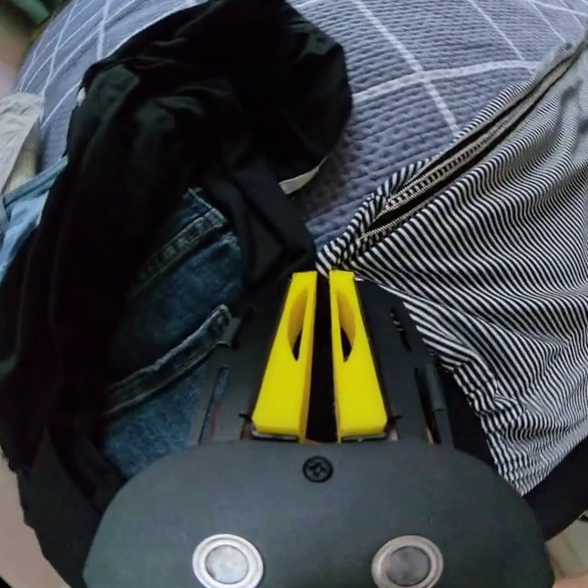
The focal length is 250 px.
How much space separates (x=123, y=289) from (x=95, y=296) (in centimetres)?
1.8

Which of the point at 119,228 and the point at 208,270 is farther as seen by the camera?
the point at 208,270

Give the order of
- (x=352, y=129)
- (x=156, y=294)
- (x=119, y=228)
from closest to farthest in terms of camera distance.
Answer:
(x=119, y=228) → (x=156, y=294) → (x=352, y=129)

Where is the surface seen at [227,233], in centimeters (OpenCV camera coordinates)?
(-3.9, -3.4, 14.2)

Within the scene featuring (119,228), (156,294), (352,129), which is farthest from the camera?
(352,129)

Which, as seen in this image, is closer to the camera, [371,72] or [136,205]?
[136,205]

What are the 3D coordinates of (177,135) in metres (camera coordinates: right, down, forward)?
(-0.070, -0.089, 0.121)

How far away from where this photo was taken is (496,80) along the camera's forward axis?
13.1 centimetres

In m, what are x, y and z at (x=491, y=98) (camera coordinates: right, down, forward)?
(0.171, -0.171, 0.136)

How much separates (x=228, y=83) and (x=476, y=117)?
0.631 ft

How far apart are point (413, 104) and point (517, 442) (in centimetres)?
28.4

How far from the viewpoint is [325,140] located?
0.478ft

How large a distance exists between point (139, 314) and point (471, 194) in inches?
8.94

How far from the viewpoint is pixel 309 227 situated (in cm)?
17.5

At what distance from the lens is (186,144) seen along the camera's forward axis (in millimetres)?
127

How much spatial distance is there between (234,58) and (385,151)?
12.7cm

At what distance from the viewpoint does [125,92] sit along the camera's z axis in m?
0.098

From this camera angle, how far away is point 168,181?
0.125m

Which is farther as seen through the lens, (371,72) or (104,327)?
(371,72)

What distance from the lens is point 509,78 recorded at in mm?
128

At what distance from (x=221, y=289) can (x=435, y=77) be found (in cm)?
23.9

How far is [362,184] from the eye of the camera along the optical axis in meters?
0.165

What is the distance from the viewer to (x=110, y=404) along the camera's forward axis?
12.1 cm
